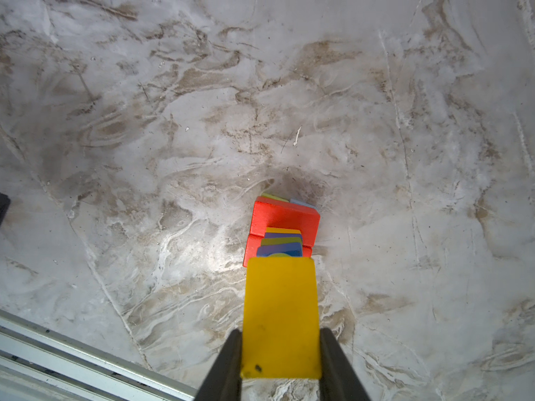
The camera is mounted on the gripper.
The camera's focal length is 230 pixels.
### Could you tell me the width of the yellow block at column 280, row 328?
2.8 cm.

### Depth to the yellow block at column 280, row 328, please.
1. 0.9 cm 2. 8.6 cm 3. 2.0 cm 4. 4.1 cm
2

